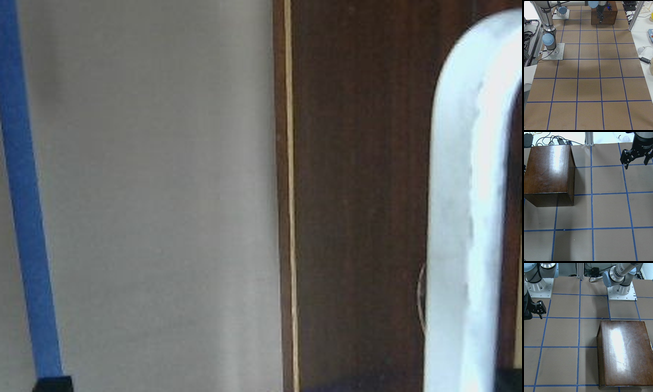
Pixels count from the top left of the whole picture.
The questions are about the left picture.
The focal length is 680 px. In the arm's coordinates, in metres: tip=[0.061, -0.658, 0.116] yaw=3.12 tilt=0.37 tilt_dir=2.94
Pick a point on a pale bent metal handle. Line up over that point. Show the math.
Pale bent metal handle: at (470, 229)
Spot straight below the gripper: (147, 240)
Offset right in the image ≈ 0.025 m
Offset up in the image ≈ 0.045 m
Image right, in the arm's axes = (cos(yaw), sin(yaw)) = (cos(3.12), sin(3.12)) = (-1.000, 0.022)
Image up, in the arm's axes = (-sin(yaw), cos(yaw)) = (-0.022, -1.000)
Move = offset right * image right + offset up * image up = 0.025 * (-1.000, 0.022) + 0.045 * (-0.022, -1.000) = (-0.026, -0.044) m
Target = tip + move = (0.061, -0.658) + (-0.026, -0.044) = (0.035, -0.702) m
Length of the move = sqrt((-0.026)^2 + (-0.044)^2) = 0.051 m
Lined up already (within 0.02 m)? 0.051 >= 0.02, so no
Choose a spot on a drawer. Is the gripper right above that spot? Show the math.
Drawer: at (367, 154)
Spot straight below the gripper: (147, 240)
Offset right in the image ≈ 0.055 m
Offset up in the image ≈ 0.042 m
Image right, in the arm's axes = (cos(yaw), sin(yaw)) = (cos(3.12), sin(3.12)) = (-1.000, 0.022)
Image up, in the arm's axes = (-sin(yaw), cos(yaw)) = (-0.022, -1.000)
Move = offset right * image right + offset up * image up = 0.055 * (-1.000, 0.022) + 0.042 * (-0.022, -1.000) = (-0.056, -0.041) m
Target = tip + move = (0.061, -0.658) + (-0.056, -0.041) = (0.005, -0.699) m
Length of the move = sqrt((-0.056)^2 + (-0.041)^2) = 0.069 m
Lined up (within 0.02 m)? 0.069 >= 0.02, so no
